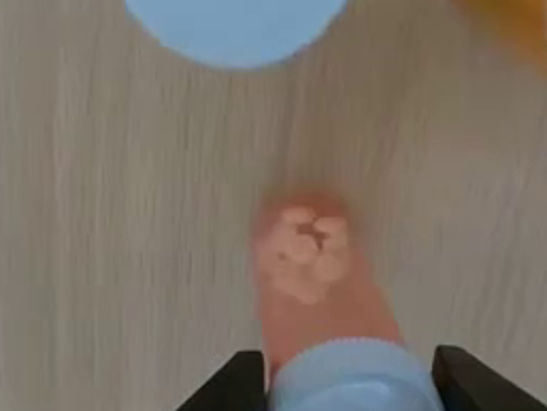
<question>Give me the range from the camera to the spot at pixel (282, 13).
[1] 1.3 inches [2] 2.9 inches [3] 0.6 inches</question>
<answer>[2] 2.9 inches</answer>
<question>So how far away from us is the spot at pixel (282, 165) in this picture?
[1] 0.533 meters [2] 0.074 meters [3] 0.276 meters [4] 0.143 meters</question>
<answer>[4] 0.143 meters</answer>
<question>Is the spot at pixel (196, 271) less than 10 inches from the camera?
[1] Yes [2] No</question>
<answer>[1] Yes</answer>
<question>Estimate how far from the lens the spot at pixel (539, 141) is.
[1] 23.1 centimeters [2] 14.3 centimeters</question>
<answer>[2] 14.3 centimeters</answer>
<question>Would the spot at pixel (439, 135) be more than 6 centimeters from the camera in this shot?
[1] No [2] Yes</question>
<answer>[2] Yes</answer>
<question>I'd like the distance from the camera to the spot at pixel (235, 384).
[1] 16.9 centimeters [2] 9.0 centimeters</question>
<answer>[2] 9.0 centimeters</answer>
